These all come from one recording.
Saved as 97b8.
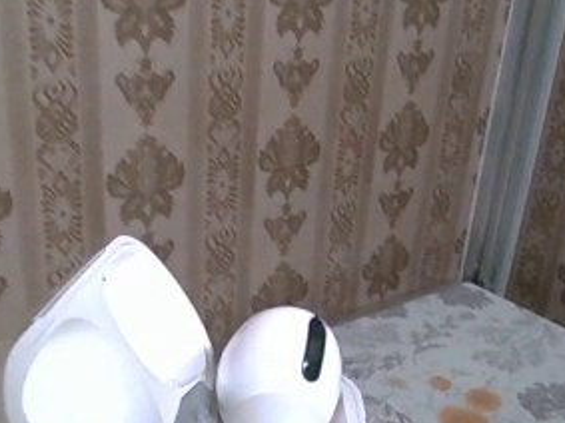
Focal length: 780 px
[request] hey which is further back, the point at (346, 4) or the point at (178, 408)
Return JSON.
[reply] {"value": "point at (346, 4)"}
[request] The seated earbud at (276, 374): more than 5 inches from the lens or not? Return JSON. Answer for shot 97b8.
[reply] {"value": false}
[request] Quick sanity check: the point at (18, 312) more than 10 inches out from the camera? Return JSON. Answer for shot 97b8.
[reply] {"value": true}
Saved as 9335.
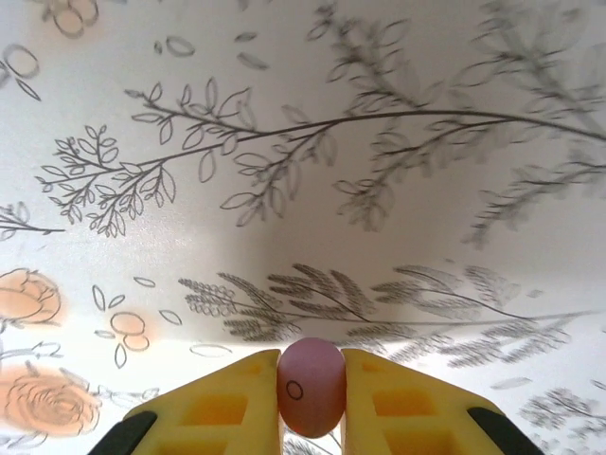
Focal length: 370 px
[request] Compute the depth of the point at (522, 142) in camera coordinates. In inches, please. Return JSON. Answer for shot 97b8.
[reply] {"value_in": 33.2}
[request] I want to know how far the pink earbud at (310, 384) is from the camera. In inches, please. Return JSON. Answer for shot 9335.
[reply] {"value_in": 3.0}
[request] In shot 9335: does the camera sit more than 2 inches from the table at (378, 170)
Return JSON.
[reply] {"value": true}
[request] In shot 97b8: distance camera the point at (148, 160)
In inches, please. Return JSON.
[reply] {"value_in": 23.8}
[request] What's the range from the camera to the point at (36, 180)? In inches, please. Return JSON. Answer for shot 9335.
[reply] {"value_in": 3.2}
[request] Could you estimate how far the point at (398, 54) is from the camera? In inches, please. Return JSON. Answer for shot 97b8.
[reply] {"value_in": 28.9}
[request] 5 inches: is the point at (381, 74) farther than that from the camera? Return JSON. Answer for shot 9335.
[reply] {"value": false}
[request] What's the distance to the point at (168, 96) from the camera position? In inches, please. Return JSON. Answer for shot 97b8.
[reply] {"value_in": 23.6}
